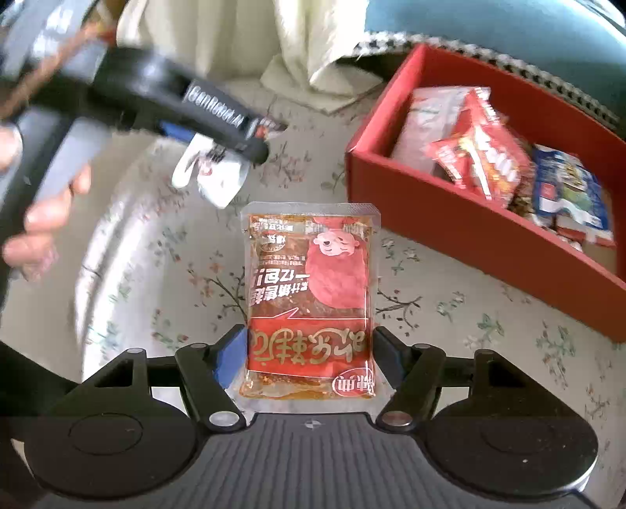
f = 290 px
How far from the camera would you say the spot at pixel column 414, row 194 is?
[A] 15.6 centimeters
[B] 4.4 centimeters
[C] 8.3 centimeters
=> [A]
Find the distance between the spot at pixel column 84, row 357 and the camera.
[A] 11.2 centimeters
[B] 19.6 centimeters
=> [B]
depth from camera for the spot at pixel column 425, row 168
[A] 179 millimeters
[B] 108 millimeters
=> [A]
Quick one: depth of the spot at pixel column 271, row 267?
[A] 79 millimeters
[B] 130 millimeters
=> [B]
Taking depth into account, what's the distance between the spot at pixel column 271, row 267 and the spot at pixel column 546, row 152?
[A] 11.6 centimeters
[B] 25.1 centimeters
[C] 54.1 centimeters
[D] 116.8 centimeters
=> [B]
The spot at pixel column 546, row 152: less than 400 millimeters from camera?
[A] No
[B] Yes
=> [B]
